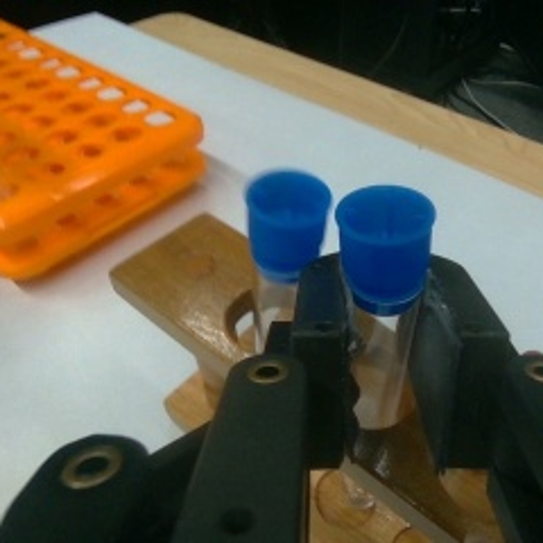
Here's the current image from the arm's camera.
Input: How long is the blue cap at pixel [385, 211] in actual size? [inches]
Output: 0.8 in
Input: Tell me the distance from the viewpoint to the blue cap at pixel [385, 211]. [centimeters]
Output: 7.1 cm
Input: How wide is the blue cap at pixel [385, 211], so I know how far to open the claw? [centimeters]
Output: 1.3 cm
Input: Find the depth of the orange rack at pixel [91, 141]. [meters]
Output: 0.250 m
